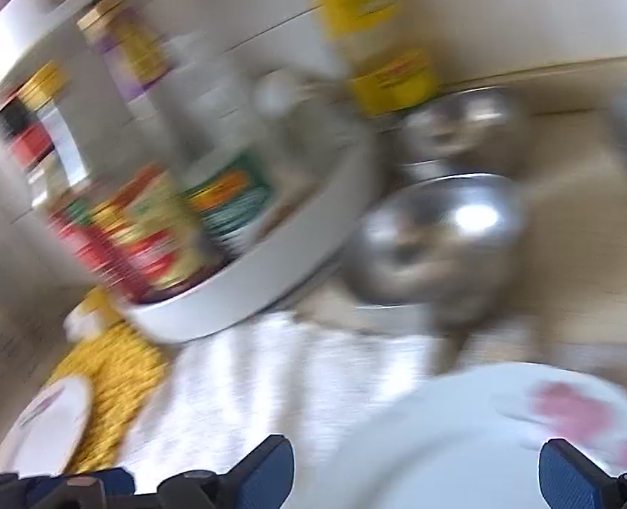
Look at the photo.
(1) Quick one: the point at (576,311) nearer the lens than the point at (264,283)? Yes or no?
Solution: Yes.
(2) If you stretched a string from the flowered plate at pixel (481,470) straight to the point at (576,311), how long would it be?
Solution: 11.1 centimetres.
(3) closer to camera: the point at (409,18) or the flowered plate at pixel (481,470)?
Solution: The flowered plate at pixel (481,470).
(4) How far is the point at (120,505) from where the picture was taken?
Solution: 8.3 centimetres.
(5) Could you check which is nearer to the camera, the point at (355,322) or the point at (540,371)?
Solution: The point at (540,371).
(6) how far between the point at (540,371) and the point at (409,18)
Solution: 38.2 centimetres.
